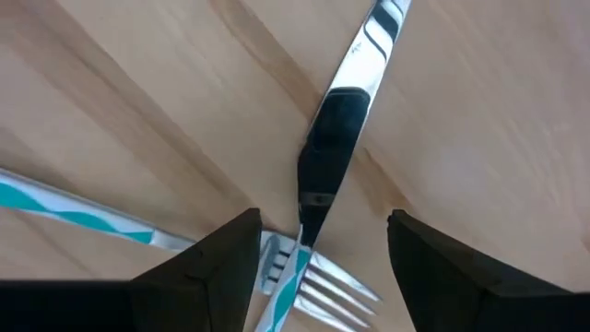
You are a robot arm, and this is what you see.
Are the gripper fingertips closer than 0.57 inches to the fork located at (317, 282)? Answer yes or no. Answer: no
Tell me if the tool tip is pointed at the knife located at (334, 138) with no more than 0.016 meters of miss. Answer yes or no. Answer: no
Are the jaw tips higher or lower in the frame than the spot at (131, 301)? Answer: higher
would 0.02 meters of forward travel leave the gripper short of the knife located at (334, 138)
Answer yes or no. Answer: no
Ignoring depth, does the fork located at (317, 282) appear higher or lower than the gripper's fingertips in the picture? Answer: lower
